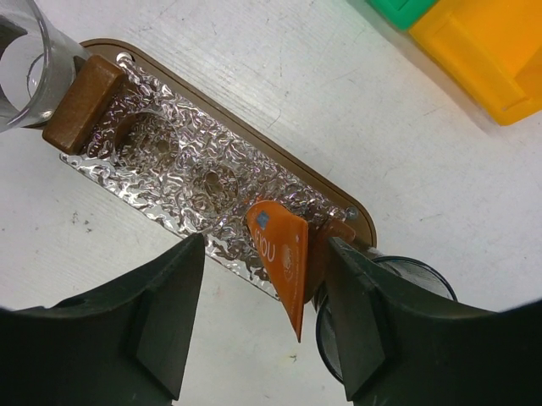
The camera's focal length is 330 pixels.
Operator: The small orange wedge-shaped toothpaste tube sideways from the fingers: how far? (Unit: cm)
Robot: 0.7 cm right
Operator: How far away along the pointing direction is the crinkled silver foil insert from the gripper fingertips? (Unit: cm)
Robot: around 6.8 cm
Operator: The small brown block near <85, 101> sits on which side of the fingers, left or right?
Robot: left
Operator: Estimate the camera's range to the small orange wedge-shaped toothpaste tube. (Unit: cm)
Robot: around 14.0 cm
Operator: How far ahead of your fingertips is the small brown block near <85, 101>, counting only the way the gripper faces? (Unit: cm)
Robot: around 8.4 cm
Operator: Which way is the crinkled silver foil insert from the fingertips, left or right, and how far? (Unit: cm)
Robot: 5.2 cm left
